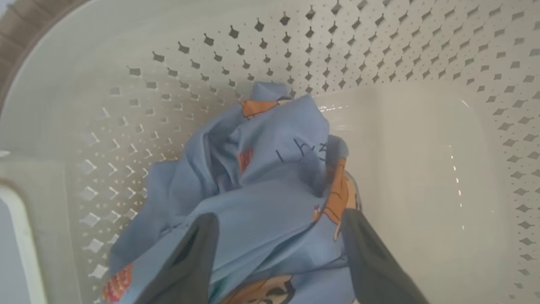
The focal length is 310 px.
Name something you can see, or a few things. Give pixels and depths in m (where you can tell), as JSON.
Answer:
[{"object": "basket", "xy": [518, 101]}, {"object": "garment", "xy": [257, 163], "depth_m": 0.182}]

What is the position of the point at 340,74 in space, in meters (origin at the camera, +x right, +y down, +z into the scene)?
(0.046, -0.051, 0.205)

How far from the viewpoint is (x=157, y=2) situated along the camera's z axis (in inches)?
5.28

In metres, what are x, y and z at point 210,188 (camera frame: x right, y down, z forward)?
(-0.036, 0.023, 0.193)

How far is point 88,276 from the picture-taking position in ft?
0.524

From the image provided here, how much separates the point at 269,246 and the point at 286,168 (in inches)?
1.79

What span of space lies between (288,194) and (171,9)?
10.5 cm

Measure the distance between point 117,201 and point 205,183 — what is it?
0.163 ft

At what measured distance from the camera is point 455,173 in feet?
0.742

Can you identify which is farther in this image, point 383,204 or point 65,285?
point 383,204

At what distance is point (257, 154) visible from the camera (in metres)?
0.183

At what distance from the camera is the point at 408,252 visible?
22.8cm

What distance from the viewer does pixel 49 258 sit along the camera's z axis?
14.3 cm

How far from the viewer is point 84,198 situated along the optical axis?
16.3 centimetres

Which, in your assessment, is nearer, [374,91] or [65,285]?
[65,285]

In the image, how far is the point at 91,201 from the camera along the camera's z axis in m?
0.168

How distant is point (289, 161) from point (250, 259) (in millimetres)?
59

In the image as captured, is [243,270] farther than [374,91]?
No
